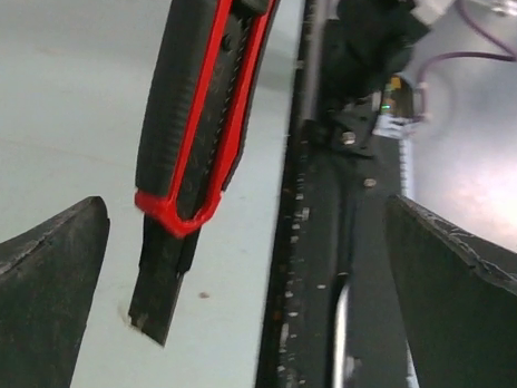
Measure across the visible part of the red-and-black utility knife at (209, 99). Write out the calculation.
True size ≈ 3.0 cm
Opposite edges: (152, 81), (248, 112)
Apparent size = sqrt((248 - 152)^2 + (112 - 81)^2) = 101 px
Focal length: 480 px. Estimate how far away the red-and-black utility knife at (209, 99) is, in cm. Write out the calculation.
Distance = focal length * true size / apparent size = 480 * 3.0 / 101 = 14.3 cm
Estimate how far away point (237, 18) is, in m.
0.140
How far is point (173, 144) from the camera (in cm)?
12.7
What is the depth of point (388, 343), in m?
0.430
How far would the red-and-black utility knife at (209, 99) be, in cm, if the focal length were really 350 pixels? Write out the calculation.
Distance = focal length * true size / apparent size = 350 * 3.0 / 101 = 10.4 cm
